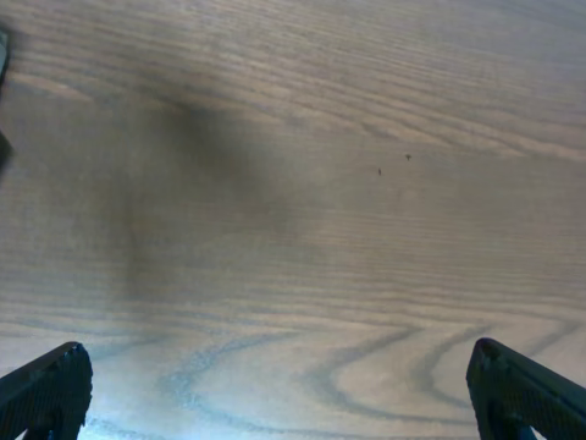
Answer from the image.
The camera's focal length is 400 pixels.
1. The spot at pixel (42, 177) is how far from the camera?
28.1 cm
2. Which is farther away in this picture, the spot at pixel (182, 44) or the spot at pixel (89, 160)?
The spot at pixel (182, 44)
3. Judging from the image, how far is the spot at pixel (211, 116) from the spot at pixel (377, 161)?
16.0 cm
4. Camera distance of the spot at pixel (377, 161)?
38.2 cm
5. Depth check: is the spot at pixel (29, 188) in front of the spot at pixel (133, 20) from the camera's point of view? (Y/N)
Y
